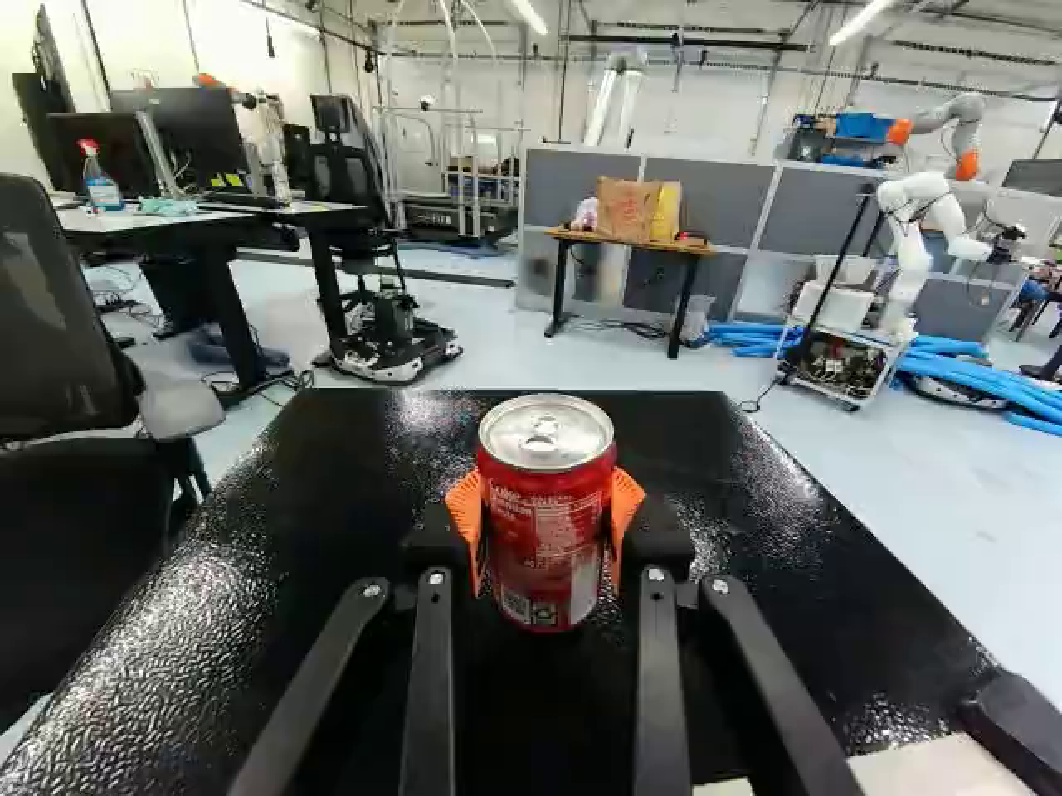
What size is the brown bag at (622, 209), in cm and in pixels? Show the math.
True span ≈ 30.4 cm
Edge pixels: (600, 207), (654, 213)
Span in the image = √((654 - 600)² + (213 - 207)²) = 54 px
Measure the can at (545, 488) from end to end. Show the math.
True span ≈ 11.1 cm
Edge pixels: (545, 395), (545, 630)
Span in the image = 630 - 395 = 235 px
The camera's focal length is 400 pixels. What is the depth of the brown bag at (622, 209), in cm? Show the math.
Depth = focal length · true span / span in the image = 400 · 30.4 / 54 = 225.2 cm
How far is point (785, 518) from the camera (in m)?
0.29
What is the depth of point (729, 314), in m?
3.04
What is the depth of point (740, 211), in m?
2.65
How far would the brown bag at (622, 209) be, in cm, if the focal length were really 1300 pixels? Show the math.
Depth = focal length · true span / span in the image = 1300 · 30.4 / 54 = 731.9 cm
